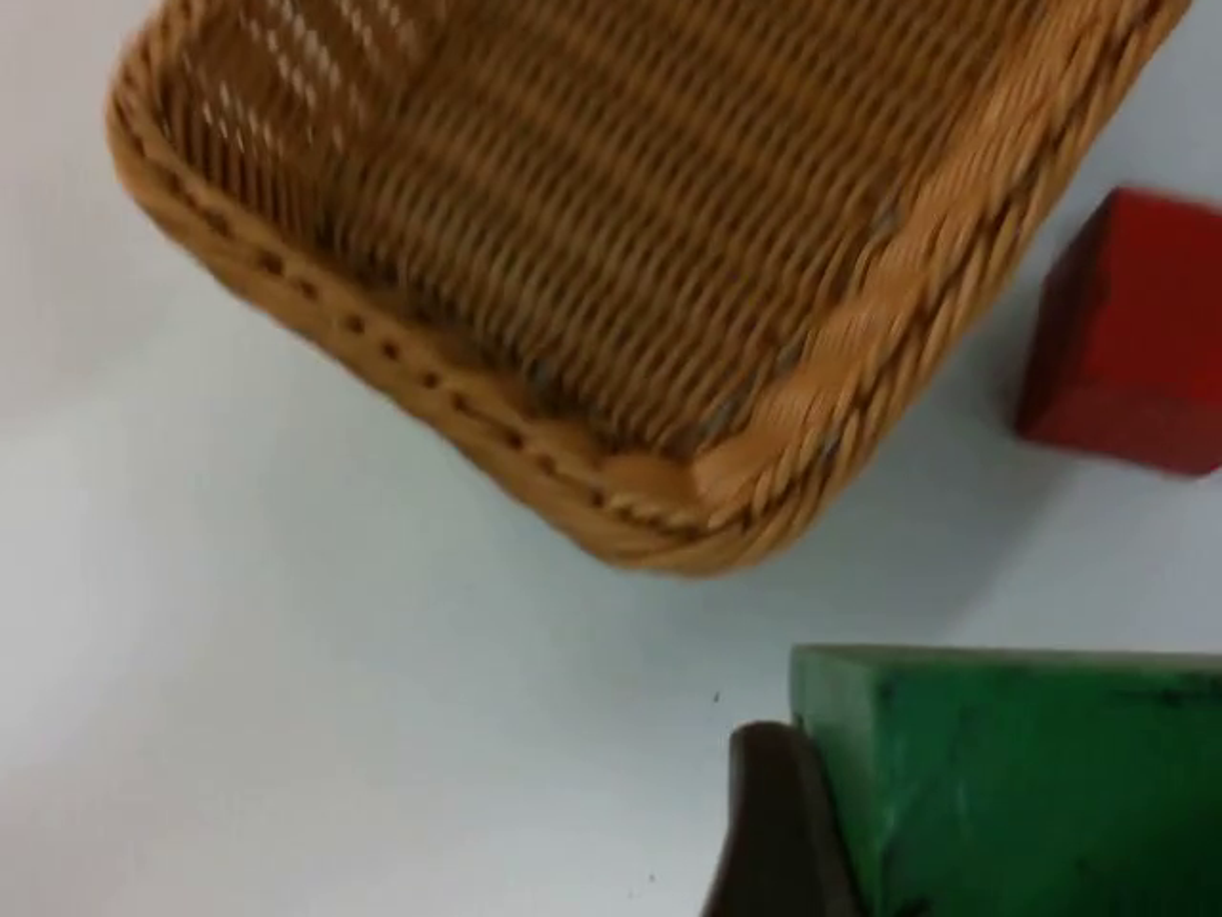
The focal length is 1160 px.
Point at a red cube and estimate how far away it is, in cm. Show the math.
Position in the image: (1131, 362)
Edge pixels: (1114, 456), (1172, 195)
Size in the image = √((1172 − 1114)² + (456 − 195)²) = 267 px
Physical size ≈ 6.7 cm
Distance = focal length × physical size ÷ size in the image = 1160 × 6.7 ÷ 267 = 29.1 cm
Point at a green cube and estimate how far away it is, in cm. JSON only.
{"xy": [1022, 784], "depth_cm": 8.3}
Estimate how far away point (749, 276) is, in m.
0.312
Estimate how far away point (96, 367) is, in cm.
32.6
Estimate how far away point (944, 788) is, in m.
0.083
